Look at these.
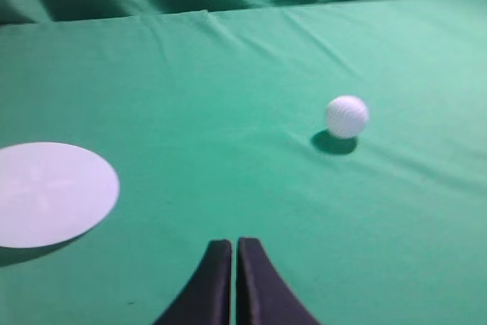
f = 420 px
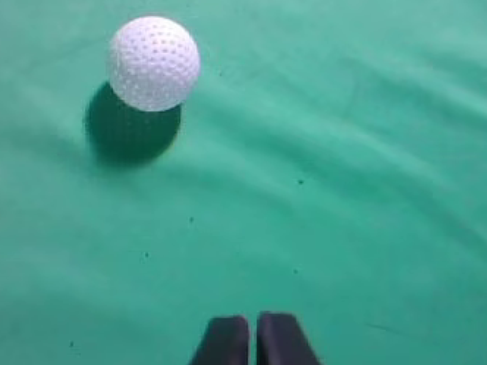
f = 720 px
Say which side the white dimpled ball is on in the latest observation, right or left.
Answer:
left
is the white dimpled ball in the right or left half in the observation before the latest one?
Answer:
right
